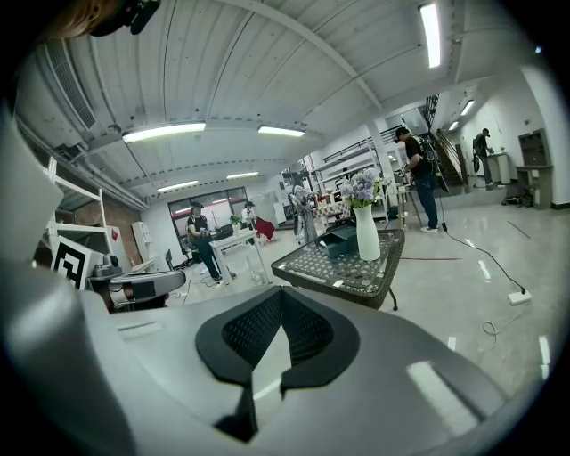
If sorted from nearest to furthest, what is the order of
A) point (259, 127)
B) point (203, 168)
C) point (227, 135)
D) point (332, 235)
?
1. point (332, 235)
2. point (259, 127)
3. point (227, 135)
4. point (203, 168)

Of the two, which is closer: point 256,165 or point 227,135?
point 227,135

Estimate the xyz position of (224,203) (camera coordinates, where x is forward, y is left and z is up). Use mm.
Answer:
(5487, 2597, 836)

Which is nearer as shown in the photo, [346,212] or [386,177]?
[346,212]

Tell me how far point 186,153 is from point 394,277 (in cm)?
431.3

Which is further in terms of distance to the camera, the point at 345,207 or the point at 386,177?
the point at 386,177

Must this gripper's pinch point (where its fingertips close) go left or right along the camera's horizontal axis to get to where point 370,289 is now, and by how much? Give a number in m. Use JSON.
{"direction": "right", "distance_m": 0.277}

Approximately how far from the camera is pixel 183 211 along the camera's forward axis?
15.228ft

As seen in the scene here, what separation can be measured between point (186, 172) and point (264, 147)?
237.5cm

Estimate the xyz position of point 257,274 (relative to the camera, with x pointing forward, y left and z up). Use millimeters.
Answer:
(1810, 386, -735)

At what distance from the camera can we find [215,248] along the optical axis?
1459 millimetres

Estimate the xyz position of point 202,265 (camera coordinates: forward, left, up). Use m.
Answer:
(3.560, 2.469, -1.290)

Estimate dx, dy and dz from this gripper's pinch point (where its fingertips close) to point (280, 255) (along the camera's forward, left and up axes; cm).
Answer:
(284.3, 10.5, -66.9)

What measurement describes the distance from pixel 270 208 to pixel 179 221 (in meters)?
3.866

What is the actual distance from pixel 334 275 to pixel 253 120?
302.9cm

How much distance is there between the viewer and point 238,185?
18.324ft

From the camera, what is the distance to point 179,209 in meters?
4.556

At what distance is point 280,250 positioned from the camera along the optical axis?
3.248m

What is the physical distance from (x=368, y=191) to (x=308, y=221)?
235.0 centimetres

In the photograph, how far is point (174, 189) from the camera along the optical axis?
426.5 centimetres

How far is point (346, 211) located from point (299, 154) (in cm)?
329.8

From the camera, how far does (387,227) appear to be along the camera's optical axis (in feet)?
8.005

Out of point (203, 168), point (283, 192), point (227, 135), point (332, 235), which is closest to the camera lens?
point (332, 235)

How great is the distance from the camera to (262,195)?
19.501 feet

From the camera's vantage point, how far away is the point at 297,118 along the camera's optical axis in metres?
2.629

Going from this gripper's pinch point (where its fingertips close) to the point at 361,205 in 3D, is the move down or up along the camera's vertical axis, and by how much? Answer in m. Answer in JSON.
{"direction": "up", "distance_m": 0.120}

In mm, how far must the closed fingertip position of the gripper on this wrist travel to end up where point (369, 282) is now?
434
